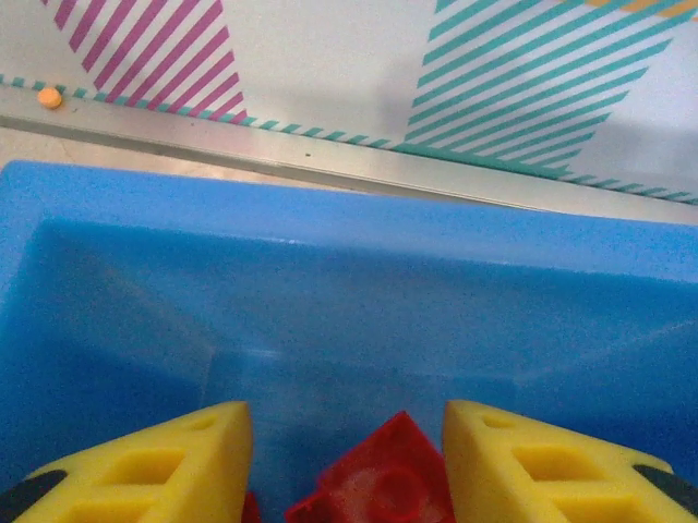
Along the gripper's pointing direction, the blue bin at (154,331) lies ahead of the fingertips by 0.03 m.
Along the gripper's pointing direction, the red lego at (350,495) lies ahead of the fingertips by 0.02 m.
To bring the tool in line with the blue bin, nudge it left.
To point straight at the red lego at (350,495), the robot's hand shifts in its camera picture down.
